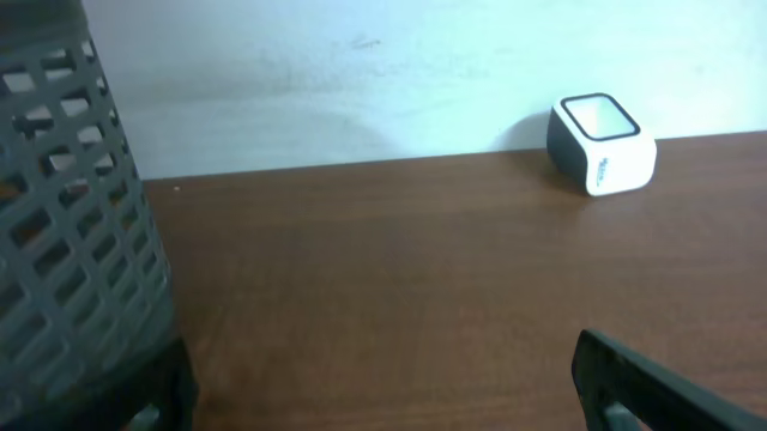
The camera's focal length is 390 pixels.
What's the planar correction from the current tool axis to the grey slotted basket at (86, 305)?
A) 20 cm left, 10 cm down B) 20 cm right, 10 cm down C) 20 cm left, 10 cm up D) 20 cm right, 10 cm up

A

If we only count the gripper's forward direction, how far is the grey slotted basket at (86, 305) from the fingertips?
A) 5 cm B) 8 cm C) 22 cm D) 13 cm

D

